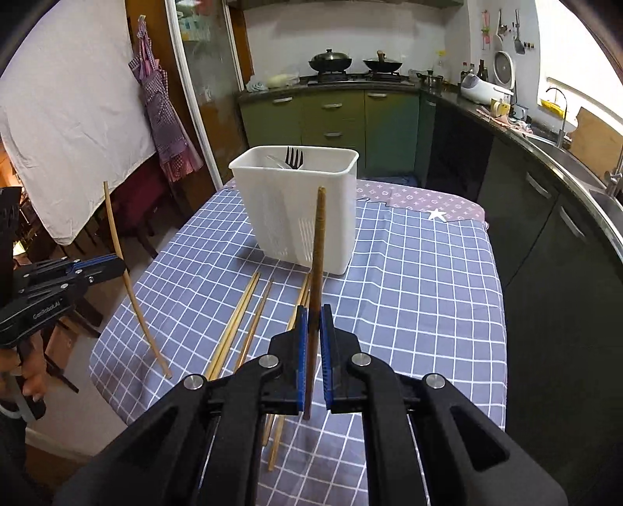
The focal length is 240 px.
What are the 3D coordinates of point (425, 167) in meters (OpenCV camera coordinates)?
(0.833, -0.645, 1.507)

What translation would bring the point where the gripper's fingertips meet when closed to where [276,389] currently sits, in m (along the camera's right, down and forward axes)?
(-0.012, 0.009, -0.057)

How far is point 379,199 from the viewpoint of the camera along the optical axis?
448 mm

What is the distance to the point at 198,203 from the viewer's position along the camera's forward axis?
1464mm

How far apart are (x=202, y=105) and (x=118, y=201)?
70.3 cm

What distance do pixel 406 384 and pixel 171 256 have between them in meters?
0.45

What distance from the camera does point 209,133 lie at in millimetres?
1151

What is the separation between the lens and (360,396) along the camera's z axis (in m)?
0.07

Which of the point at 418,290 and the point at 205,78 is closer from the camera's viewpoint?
the point at 418,290

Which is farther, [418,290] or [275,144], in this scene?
[275,144]

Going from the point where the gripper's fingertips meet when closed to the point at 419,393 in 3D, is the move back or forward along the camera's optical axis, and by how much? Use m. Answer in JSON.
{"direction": "back", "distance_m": 0.063}

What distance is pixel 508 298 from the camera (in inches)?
26.19

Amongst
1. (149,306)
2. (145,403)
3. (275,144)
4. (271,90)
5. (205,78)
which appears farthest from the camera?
(275,144)

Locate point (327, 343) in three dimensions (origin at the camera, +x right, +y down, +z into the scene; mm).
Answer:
(7, 35, 94)

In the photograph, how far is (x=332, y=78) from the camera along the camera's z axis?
1422 millimetres

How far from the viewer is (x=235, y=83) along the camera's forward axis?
54.85 inches

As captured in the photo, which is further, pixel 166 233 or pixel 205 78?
pixel 166 233

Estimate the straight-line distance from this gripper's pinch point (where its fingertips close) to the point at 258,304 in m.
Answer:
0.20

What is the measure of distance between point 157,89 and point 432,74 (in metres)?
1.88

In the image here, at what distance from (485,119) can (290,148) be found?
3.100 ft

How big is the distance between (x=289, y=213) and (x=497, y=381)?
0.33 meters

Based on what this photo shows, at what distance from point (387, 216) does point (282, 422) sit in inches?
14.04

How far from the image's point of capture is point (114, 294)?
135.7 cm

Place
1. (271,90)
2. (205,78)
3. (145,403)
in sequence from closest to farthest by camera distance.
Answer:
(145,403) < (205,78) < (271,90)

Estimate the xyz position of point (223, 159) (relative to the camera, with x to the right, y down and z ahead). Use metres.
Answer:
(-0.540, -0.607, 1.340)

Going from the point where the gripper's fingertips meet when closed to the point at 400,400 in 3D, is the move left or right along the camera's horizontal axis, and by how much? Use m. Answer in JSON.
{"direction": "right", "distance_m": 0.027}

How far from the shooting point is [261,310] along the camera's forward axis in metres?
0.31
